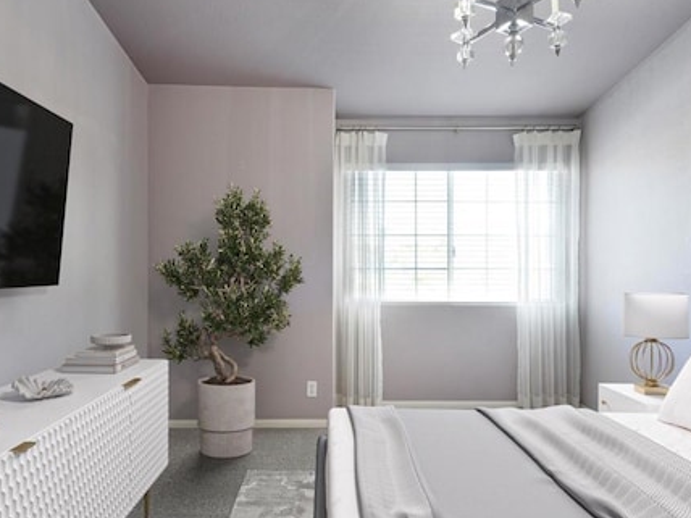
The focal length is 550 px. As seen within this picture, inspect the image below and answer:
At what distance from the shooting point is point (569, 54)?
3.77m

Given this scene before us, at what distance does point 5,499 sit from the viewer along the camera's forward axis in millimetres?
1352

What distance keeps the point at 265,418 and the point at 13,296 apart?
2447mm

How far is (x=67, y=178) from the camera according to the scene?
2453 millimetres

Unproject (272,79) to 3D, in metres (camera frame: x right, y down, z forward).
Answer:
(-0.56, -1.36, 4.14)

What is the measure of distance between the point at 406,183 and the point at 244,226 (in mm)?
1815

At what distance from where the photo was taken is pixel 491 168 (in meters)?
5.05

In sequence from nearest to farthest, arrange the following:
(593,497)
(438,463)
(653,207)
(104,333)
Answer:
(593,497) < (438,463) < (104,333) < (653,207)

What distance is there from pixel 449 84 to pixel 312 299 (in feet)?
6.42

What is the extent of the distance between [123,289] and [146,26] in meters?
1.69

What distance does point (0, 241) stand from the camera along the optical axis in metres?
1.94

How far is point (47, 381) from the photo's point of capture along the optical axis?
204 centimetres

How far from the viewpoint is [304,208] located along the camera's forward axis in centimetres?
431

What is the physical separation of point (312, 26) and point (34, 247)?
6.78 feet

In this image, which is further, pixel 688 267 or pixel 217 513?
pixel 688 267

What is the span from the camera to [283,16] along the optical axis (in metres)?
3.19

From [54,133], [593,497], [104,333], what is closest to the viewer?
[593,497]

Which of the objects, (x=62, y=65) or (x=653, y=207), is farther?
(x=653, y=207)

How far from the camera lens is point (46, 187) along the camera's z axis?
2242 mm

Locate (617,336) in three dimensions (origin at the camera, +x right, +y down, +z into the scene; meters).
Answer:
(2.10, 0.60, 4.34)

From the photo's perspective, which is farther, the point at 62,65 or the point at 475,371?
the point at 475,371

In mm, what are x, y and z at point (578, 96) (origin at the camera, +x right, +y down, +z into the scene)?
(1879, -1318, 4560)

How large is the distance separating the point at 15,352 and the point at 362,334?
2997 mm
